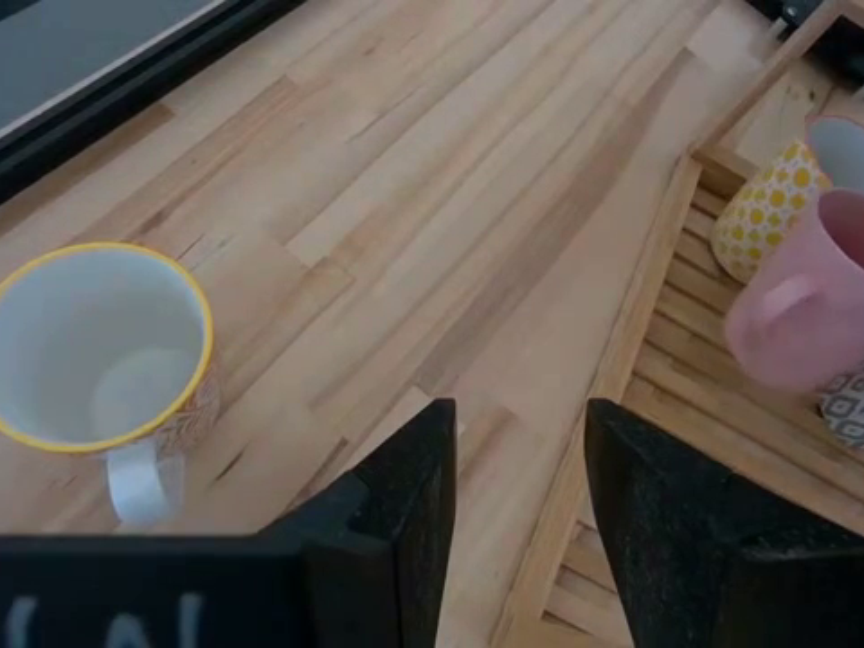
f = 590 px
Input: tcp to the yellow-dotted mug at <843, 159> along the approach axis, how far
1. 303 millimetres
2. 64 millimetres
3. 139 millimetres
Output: 1
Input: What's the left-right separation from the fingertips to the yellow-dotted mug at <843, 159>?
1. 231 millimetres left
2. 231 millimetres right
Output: 2
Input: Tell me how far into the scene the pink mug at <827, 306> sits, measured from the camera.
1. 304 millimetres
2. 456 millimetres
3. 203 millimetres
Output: 1
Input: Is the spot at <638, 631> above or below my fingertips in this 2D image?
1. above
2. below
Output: 2
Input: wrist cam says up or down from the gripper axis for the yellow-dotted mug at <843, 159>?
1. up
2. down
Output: 1
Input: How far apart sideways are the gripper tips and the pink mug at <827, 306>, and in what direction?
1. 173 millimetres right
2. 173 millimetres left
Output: 1
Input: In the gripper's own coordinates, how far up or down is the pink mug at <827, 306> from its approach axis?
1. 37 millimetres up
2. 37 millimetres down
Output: 2
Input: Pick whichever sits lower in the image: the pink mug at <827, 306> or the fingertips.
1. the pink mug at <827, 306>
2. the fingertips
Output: 2
